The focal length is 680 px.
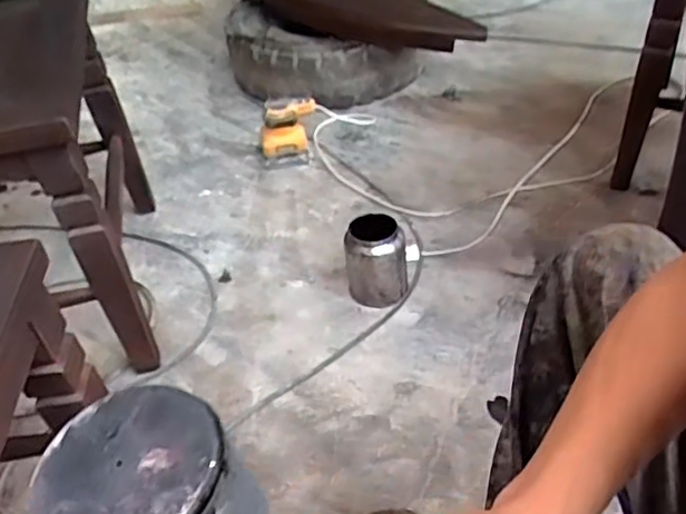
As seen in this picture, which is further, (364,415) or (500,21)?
(500,21)

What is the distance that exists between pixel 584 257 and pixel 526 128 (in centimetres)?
99.0

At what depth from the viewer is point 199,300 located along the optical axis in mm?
1236

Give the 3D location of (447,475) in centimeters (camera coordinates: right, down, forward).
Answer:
(14.1, 29.6, 90.8)

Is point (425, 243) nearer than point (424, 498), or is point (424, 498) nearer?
point (424, 498)

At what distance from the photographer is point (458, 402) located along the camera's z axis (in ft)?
3.27

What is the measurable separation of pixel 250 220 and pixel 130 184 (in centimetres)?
26.4

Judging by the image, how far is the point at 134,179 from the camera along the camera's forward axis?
1433 millimetres

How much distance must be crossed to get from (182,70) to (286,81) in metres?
0.55

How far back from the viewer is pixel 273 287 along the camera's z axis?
1.24 m

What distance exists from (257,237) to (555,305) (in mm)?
852

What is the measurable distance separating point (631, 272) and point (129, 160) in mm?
1115

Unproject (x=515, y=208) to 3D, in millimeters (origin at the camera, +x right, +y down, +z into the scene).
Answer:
(331, -93, 1288)

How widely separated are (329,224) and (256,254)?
15.6cm

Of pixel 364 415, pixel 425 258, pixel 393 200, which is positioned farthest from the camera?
pixel 393 200

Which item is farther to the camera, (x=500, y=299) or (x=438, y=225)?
(x=438, y=225)

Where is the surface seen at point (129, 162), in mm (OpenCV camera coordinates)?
(-435, -192, 1407)

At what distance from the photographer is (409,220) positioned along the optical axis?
132.5cm

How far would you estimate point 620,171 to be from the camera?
1268mm

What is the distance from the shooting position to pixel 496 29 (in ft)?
5.80

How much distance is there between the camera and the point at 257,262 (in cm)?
129.1

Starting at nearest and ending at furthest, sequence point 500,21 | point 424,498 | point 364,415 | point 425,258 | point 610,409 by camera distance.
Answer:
1. point 610,409
2. point 424,498
3. point 364,415
4. point 425,258
5. point 500,21

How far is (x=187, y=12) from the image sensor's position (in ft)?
7.76
